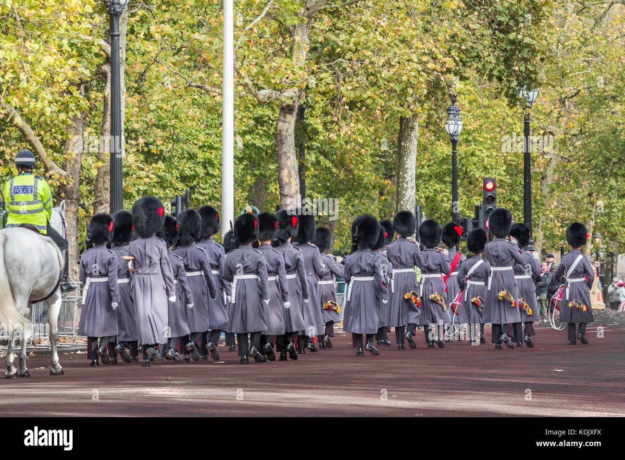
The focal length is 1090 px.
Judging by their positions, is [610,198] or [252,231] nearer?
[252,231]

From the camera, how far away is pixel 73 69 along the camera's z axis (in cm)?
2372

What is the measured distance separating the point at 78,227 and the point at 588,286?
22215 millimetres

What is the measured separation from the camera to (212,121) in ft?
132

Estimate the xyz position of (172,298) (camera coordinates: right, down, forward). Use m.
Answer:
(-1.86, 0.90, 14.38)

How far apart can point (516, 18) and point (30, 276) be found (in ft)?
67.7

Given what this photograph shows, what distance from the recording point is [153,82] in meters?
25.9

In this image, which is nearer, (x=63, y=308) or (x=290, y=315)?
(x=290, y=315)

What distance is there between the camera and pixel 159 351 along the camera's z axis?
14.7m

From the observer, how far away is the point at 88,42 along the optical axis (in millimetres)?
24312

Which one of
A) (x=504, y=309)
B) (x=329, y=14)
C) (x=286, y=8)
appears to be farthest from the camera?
(x=329, y=14)

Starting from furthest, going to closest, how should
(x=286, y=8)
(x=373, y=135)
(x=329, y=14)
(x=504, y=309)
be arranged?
(x=373, y=135) → (x=329, y=14) → (x=286, y=8) → (x=504, y=309)

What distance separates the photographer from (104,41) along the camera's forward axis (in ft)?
78.8

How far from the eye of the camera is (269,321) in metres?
14.5

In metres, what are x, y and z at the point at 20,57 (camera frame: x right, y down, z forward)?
(-5.26, -3.11, 19.56)

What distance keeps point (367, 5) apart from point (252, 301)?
15.0 meters

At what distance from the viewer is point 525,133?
3095 centimetres

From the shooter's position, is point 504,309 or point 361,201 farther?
point 361,201

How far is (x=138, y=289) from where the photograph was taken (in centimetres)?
1435

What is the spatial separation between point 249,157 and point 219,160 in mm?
1392

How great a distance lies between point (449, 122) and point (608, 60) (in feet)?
58.2

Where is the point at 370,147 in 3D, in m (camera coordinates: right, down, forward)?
(2.32, -3.28, 43.47)
